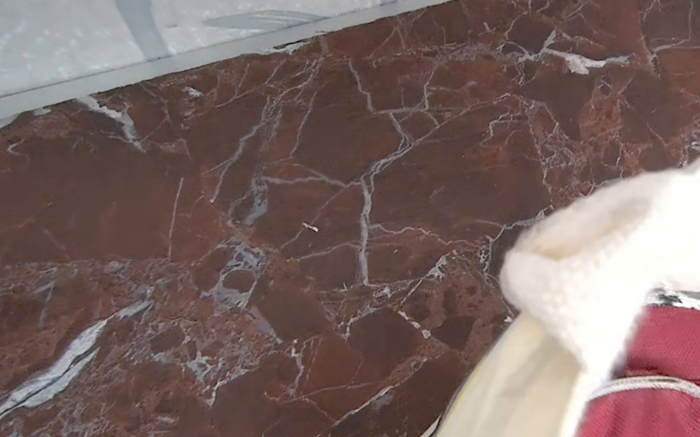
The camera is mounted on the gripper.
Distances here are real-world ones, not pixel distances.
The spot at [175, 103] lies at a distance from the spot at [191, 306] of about 0.15 m.
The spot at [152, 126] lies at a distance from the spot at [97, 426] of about 0.20 m.
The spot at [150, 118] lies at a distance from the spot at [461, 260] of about 0.25 m.
